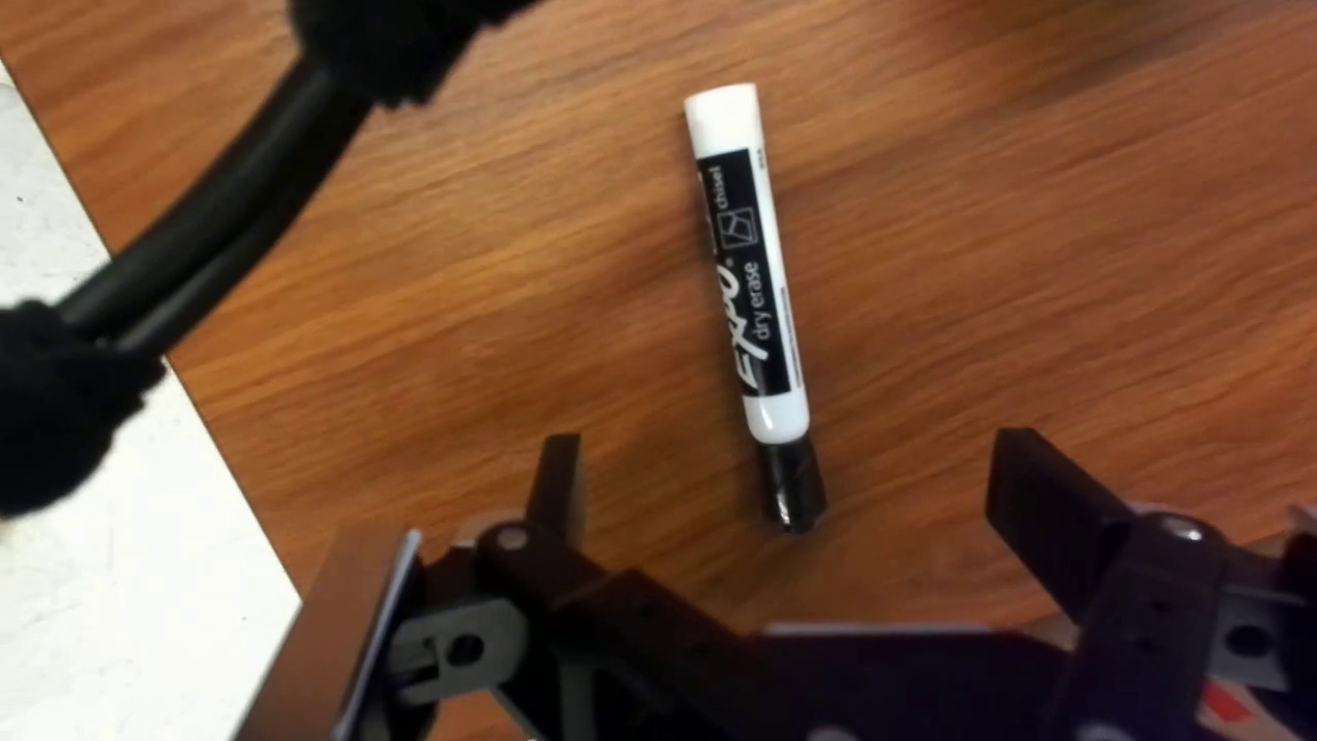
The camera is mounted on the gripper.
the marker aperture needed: 1.7 centimetres
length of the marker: 11.9 centimetres
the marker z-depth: 19.2 centimetres
